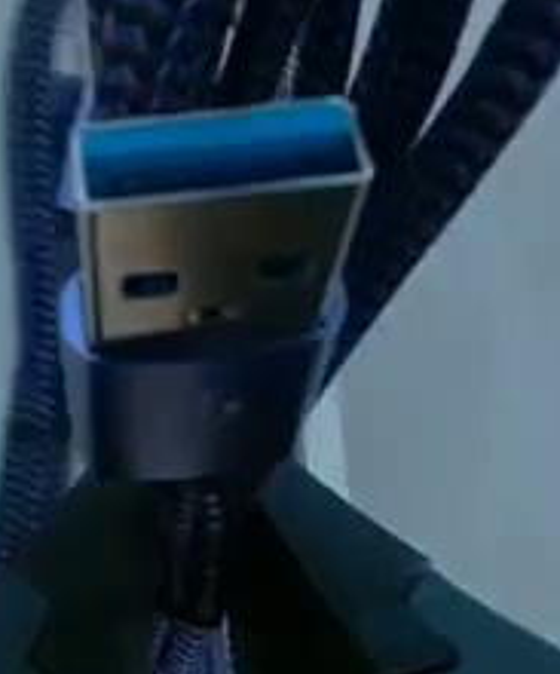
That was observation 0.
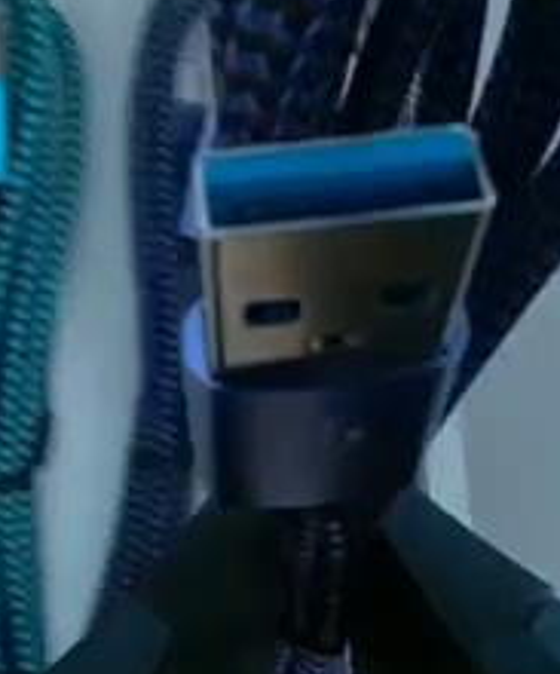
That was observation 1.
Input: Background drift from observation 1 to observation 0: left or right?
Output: left
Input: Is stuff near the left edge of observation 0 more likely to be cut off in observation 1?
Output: no
